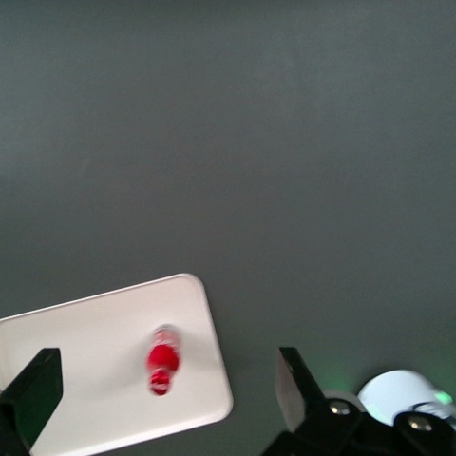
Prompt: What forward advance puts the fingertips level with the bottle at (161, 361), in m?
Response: 0.313m forward.

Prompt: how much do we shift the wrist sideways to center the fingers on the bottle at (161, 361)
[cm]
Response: Roughly 2.7cm left.

